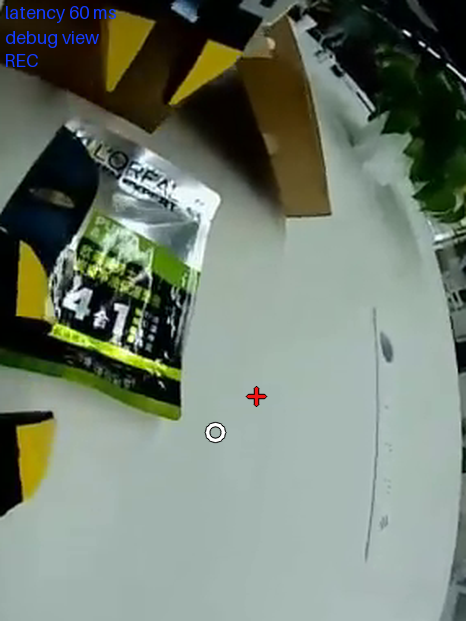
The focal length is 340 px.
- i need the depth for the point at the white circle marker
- 18.7 cm
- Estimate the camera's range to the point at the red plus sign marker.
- 21.8 cm
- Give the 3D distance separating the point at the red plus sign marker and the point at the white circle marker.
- 4.2 cm
